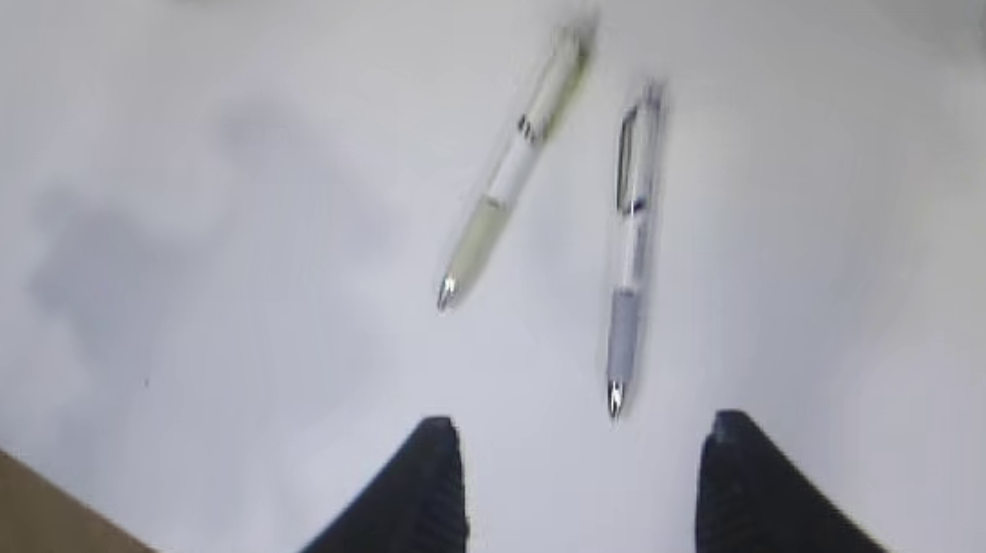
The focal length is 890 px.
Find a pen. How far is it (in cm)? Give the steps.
Position in the image: (536, 123)
Edge pixels: (446, 308), (586, 19)
Size in the image = √((586 − 446)² + (308 − 19)²) = 321 px
True size ≈ 14.3 cm
Depth = focal length × true size / size in the image = 890 × 14.3 / 321 = 39.6 cm
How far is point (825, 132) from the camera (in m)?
0.363
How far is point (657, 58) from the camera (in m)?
0.384
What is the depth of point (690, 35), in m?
0.381
